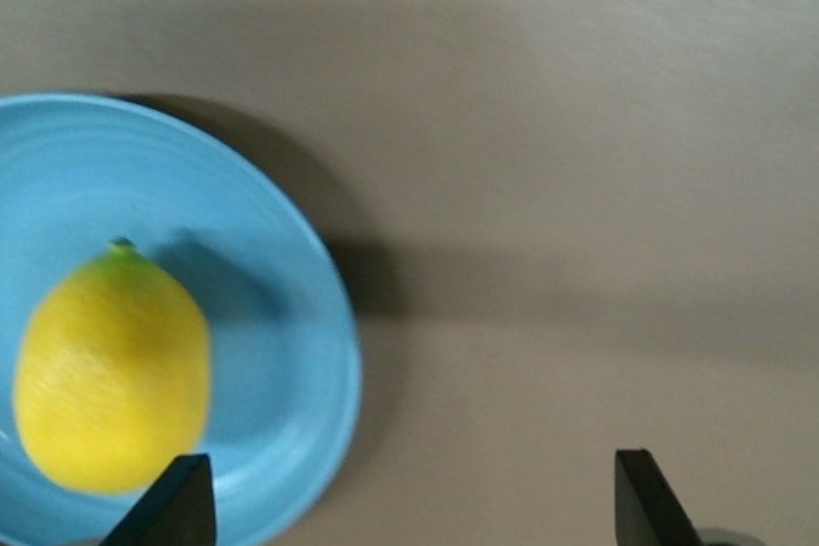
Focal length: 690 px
<question>How far forward along the approach axis does the lemon at [113, 373] sit relative to the gripper's fingertips? Reply in plain English.</question>
<answer>About 2.3 inches.</answer>
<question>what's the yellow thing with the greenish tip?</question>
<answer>It looks like a lemon, possibly a fake one.</answer>
<question>Tell me if the lemon at [113, 373] is further right than the fingers. True or false?</question>
<answer>false</answer>
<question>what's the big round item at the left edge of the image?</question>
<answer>a blue plate</answer>
<question>From the wrist camera view, how far is the blue plate at [255, 251] from the fingertips? Reply in plain English.</question>
<answer>The gap is 4.9 inches.</answer>
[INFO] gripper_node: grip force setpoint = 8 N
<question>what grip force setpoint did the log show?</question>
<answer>The grip force setpoint was 8 N.</answer>
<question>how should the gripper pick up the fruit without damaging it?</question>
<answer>Close the jaws gently around its widest part and stop once it's held, so the skin isn't crushed.</answer>
